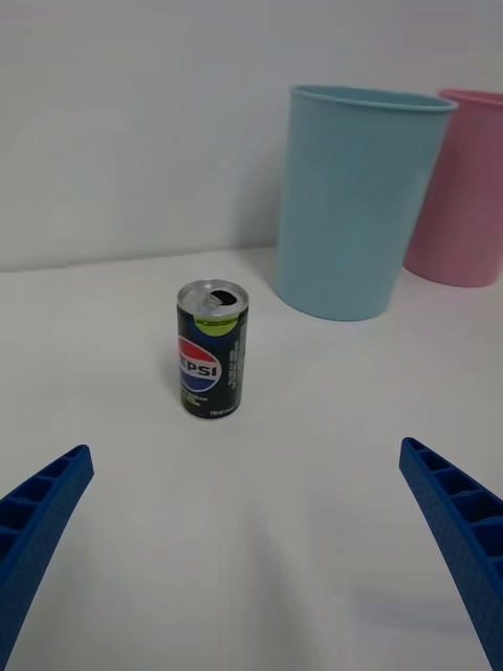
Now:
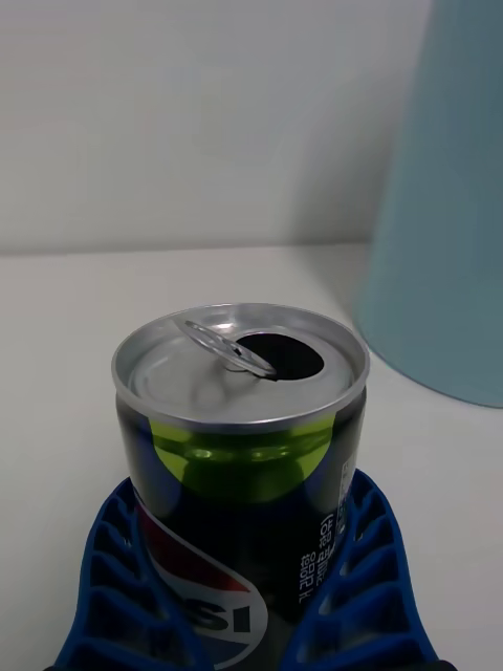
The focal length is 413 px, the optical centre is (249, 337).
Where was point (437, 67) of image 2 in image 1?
[290, 164]
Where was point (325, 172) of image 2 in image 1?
[250, 204]
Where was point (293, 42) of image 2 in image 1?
[225, 136]
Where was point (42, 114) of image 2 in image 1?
[84, 183]
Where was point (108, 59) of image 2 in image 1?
[122, 151]
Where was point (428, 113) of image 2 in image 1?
[290, 183]
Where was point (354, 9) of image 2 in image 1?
[256, 118]
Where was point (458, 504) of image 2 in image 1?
[318, 356]
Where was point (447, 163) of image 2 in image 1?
[299, 205]
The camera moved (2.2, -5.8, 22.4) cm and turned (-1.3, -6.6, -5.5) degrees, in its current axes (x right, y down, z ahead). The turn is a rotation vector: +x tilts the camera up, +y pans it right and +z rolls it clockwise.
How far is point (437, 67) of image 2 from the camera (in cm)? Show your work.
Same point in image 1: (290, 164)
Lens distortion: small
With the camera's turn undone = (290, 164) rotated by (1.3, 6.6, 5.5) degrees = (357, 156)
Parallax in y = 156 - 67 = 89 px
Pixels from centre = 156 - 337 = -181 px
Depth = (focal length * move down - pixels from centre * move ahead) / parallax = (413 * (-5.8) - (-181) * 22.4) / 89 = (-2395.4 - (-4054.4)) / 89 = 1659 / 89 = 18.6 cm
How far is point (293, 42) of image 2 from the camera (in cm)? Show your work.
Same point in image 1: (225, 136)
Lens distortion: small
With the camera's turn undone = (225, 136) rotated by (1.3, 6.6, 5.5) degrees = (293, 125)
Parallax in y = 125 - 42 = 83 px
Pixels from centre = 125 - 337 = -212 px
Depth = (focal length * move down - pixels from centre * move ahead) / parallax = (413 * (-5.8) - (-212) * 22.4) / 83 = (-2395.4 - (-4748.8)) / 83 = 2353.4 / 83 = 28.4 cm
